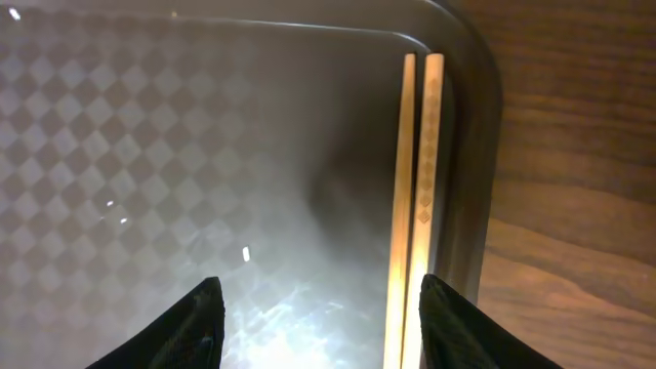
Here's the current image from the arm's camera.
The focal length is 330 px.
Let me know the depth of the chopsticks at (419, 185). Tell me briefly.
The range from the camera to the chopsticks at (419, 185) is 15.0 cm.
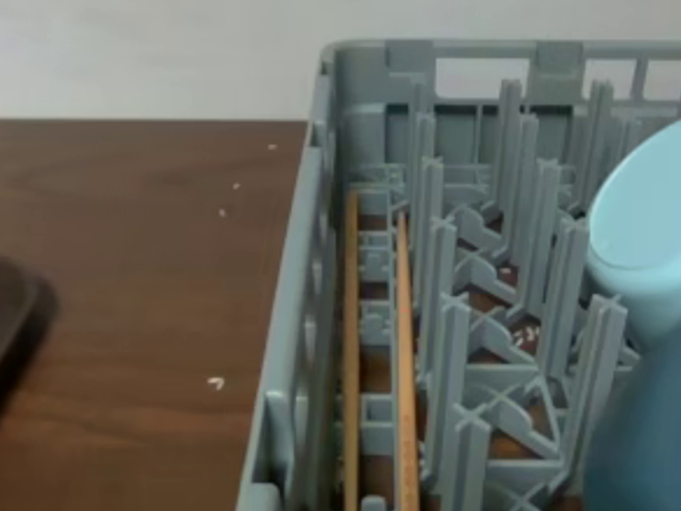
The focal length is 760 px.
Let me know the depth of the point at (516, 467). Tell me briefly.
The range from the camera to the point at (516, 467) is 28.8 cm.
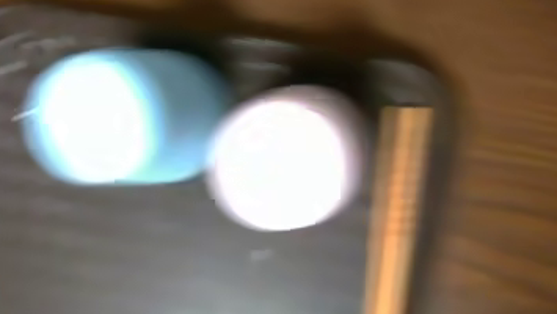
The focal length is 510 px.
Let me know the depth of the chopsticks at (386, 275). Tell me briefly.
The range from the camera to the chopsticks at (386, 275) is 29.4 cm.
